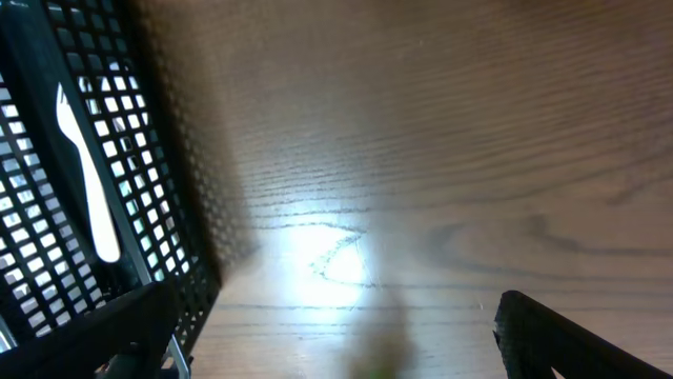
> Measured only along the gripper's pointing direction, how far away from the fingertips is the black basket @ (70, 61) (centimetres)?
11.5
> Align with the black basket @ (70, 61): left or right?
left
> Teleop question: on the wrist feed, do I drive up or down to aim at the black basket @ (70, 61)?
up
